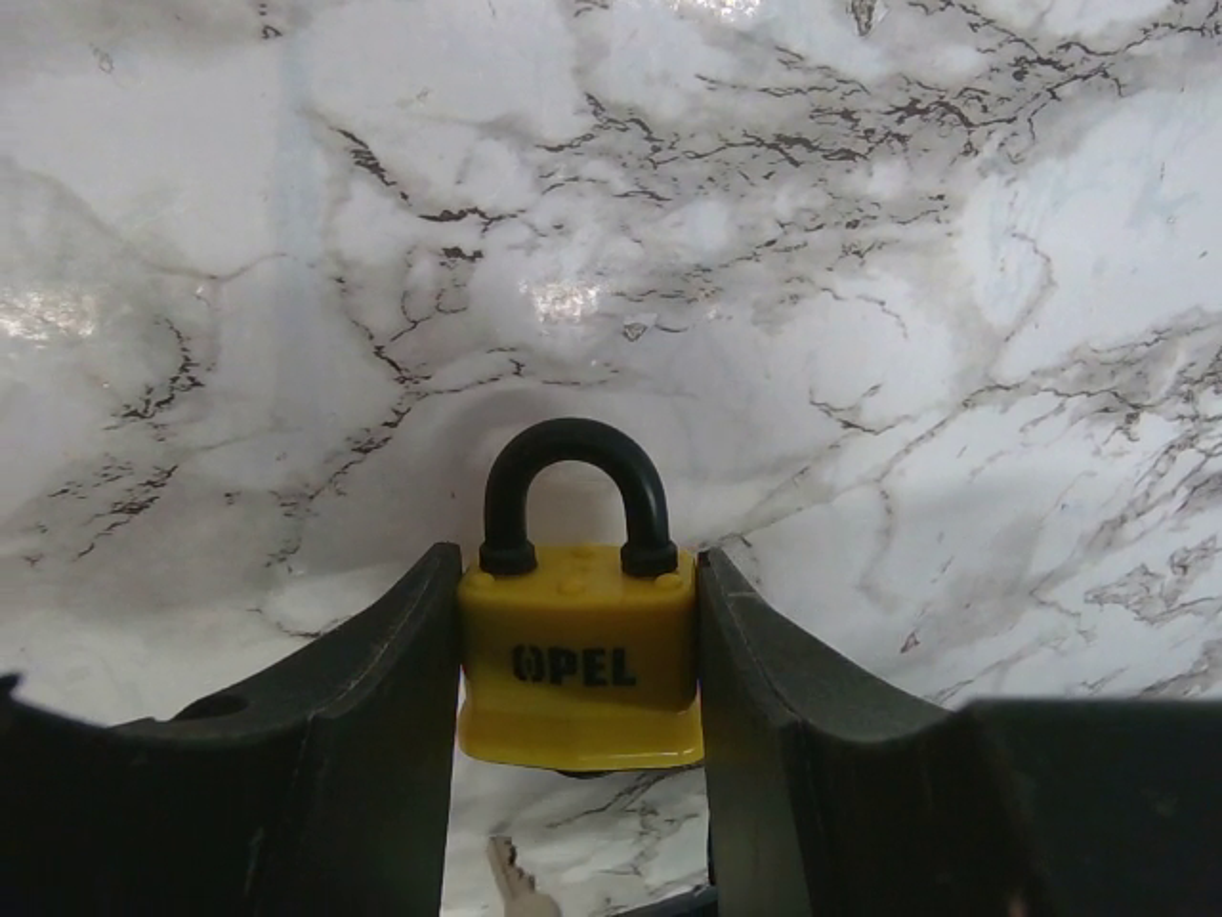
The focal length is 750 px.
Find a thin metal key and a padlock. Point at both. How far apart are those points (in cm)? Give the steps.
Thin metal key: pixel (516, 887), depth ≈ 23.0 cm
Padlock: pixel (579, 631), depth ≈ 12.9 cm
Gap across the image ≈ 10.5 cm
Depth gap = 23.0 - 12.9 = 10.1 cm
Total distance = √(gap across the image² + depth gap²) = √(10.5² + 10.1²) = 14.6 cm
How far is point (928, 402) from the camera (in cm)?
18.9
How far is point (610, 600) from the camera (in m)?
0.128
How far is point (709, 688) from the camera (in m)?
0.119
